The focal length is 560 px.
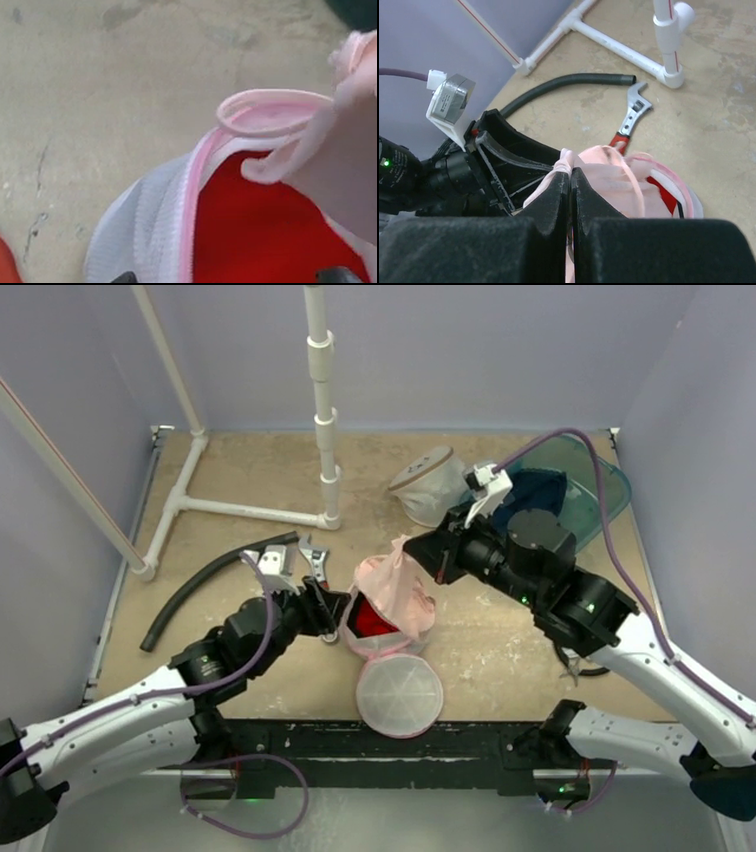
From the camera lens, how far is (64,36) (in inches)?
14.38

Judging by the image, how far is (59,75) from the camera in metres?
0.352

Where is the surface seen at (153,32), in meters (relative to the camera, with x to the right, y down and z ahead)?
(-0.022, -0.073, 0.395)

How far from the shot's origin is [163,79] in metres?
0.382

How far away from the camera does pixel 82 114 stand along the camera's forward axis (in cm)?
34.7

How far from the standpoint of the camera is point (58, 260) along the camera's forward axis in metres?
0.305

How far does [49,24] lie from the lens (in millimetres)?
365

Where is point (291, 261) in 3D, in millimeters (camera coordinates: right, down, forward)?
(57, 66, 303)

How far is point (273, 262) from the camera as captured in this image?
11.94 inches

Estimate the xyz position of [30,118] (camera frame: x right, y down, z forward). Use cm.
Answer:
(-8.7, -1.2, 33.3)

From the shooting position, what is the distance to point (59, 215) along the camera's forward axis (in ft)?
1.034

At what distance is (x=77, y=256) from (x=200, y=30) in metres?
0.187

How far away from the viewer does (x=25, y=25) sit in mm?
357
